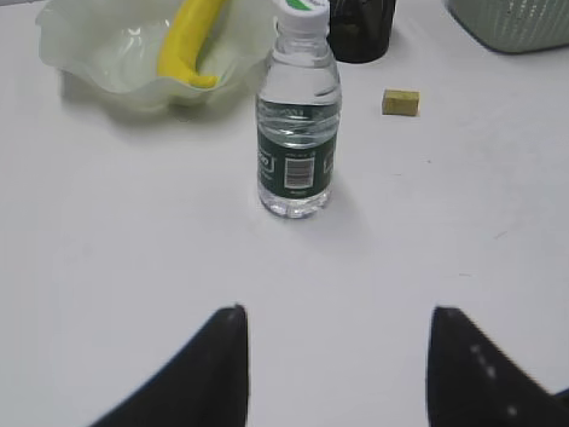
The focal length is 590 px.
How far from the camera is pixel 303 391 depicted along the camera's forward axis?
0.37 metres

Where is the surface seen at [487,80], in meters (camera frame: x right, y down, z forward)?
(0.204, -0.134, 0.583)

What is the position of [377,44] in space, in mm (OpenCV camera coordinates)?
(94, -171, 590)

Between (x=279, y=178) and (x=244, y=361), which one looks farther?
(x=279, y=178)

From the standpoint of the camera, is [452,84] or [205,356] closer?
[205,356]

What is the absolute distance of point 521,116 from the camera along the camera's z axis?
0.55 m

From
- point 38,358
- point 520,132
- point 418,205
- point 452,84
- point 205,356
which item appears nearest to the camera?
point 205,356

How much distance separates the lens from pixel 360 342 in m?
0.39

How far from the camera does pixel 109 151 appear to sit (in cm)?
50.8

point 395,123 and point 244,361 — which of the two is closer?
point 244,361

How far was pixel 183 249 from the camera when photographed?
0.44 meters

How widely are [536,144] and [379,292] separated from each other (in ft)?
0.73

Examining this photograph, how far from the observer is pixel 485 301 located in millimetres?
416

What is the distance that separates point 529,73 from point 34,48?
49.6 cm

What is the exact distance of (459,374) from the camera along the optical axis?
95mm

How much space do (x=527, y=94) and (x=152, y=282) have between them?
1.297ft

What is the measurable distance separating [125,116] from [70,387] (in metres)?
0.25

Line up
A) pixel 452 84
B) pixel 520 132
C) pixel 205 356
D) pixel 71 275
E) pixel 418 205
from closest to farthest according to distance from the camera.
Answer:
pixel 205 356
pixel 71 275
pixel 418 205
pixel 520 132
pixel 452 84

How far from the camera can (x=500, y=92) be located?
0.57m

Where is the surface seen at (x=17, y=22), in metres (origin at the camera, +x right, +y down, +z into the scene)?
(-0.274, -0.197, 0.629)

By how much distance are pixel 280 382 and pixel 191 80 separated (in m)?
0.27

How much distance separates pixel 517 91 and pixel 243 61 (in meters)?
0.27

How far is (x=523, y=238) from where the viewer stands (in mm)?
452
